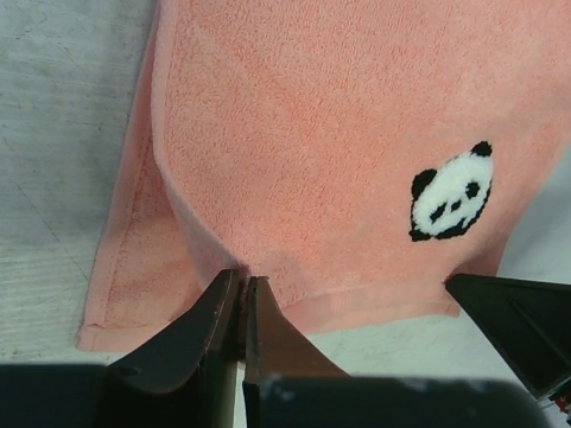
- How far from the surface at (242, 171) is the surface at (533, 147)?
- 180 mm.
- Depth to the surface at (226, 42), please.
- 146 mm.
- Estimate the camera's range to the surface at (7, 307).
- 156 mm.
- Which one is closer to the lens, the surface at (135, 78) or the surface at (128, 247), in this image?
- The surface at (135, 78).
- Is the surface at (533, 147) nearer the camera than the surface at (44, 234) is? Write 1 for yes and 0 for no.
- 0
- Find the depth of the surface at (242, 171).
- 174 mm.
